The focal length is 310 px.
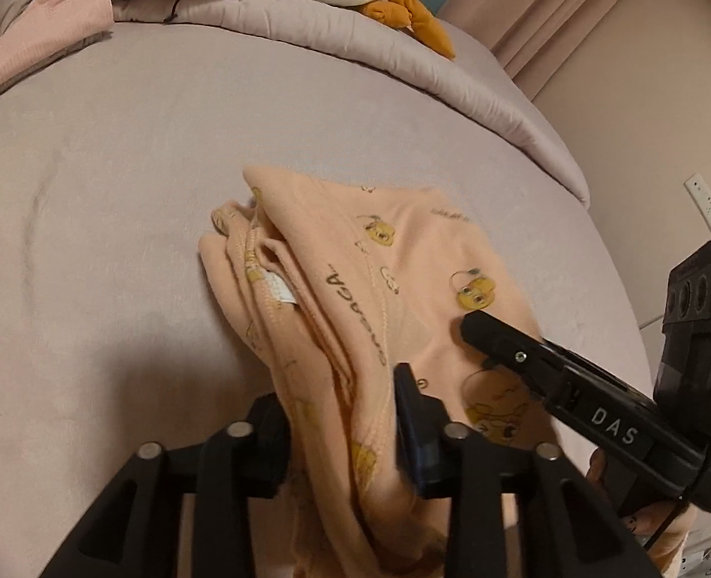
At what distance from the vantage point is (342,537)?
0.071 m

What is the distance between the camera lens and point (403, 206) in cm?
19.5

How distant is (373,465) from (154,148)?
0.787ft

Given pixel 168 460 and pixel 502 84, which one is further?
pixel 502 84

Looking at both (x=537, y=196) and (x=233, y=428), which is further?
(x=537, y=196)

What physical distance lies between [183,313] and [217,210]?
6.4 cm

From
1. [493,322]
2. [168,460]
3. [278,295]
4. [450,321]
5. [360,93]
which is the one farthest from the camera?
[360,93]

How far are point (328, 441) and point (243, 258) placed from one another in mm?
80

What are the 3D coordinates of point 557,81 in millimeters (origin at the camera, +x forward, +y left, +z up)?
(1052, -1029, 1056)

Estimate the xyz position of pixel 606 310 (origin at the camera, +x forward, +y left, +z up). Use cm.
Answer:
(43.0, -46.1, -3.7)

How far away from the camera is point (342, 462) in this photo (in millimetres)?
82

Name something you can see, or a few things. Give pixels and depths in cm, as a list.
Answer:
- mauve bed sheet (100, 207): 13.8 cm

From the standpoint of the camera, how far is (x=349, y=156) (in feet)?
0.879

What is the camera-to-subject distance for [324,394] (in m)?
0.091

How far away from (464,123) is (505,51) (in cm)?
103.7

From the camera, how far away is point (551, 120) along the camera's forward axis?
115.2cm

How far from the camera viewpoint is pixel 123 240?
0.454ft

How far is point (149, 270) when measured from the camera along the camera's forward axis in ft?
0.457
